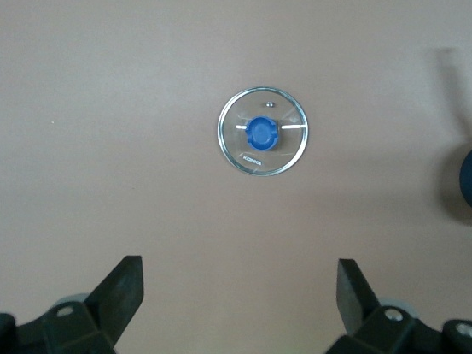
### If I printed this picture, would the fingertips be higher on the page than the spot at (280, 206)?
No.

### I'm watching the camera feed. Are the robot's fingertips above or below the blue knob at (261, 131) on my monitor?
The robot's fingertips appear below the blue knob at (261, 131) in the shot.

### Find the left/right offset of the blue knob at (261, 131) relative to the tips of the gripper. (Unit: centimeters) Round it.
Probably 1 centimeter to the right.

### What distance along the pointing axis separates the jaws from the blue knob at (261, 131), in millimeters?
I'd say 427 millimeters.

